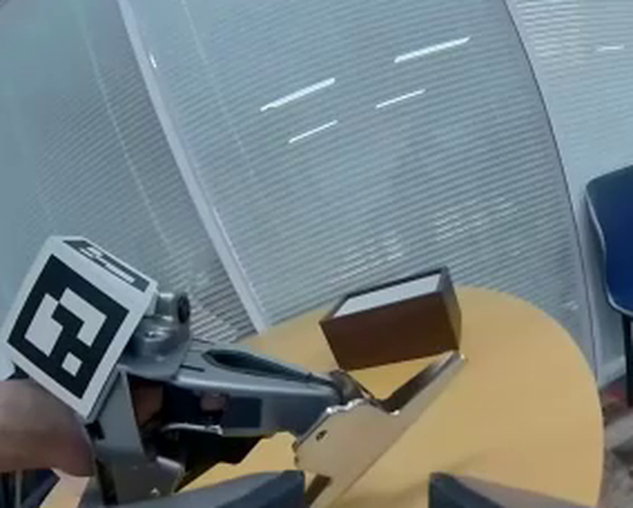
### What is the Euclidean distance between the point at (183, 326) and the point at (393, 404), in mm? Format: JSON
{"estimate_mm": 147}

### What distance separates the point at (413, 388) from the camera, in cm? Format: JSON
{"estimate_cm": 20.2}

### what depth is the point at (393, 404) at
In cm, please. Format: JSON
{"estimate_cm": 19.7}

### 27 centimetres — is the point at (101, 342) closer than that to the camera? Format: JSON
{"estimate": true}

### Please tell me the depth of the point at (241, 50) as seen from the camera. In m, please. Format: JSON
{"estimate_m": 0.937}

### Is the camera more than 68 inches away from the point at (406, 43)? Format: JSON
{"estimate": false}

